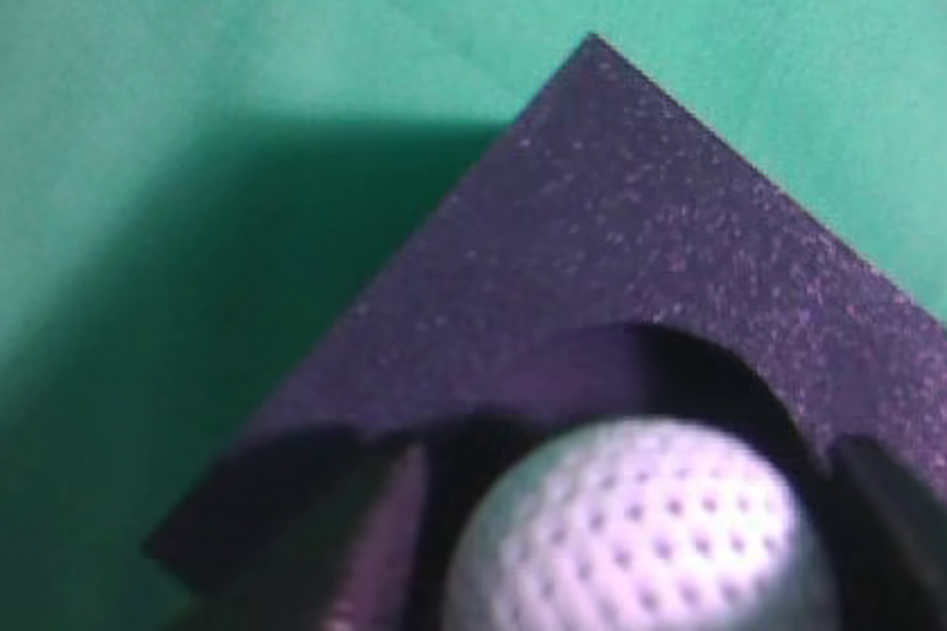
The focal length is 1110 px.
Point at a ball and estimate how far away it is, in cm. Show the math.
Location: (643, 600)
Endpoints: (444, 595), (835, 595)
Apparent span = 835 - 444 = 391 px
Actual span ~ 3.7 cm
Depth = focal length * actual span / apparent span = 1110 * 3.7 / 391 = 10.5 cm
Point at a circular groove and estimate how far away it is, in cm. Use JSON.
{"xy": [681, 367], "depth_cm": 12.4}
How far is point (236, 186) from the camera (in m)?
0.214
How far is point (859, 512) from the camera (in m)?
0.100
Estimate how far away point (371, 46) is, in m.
0.219
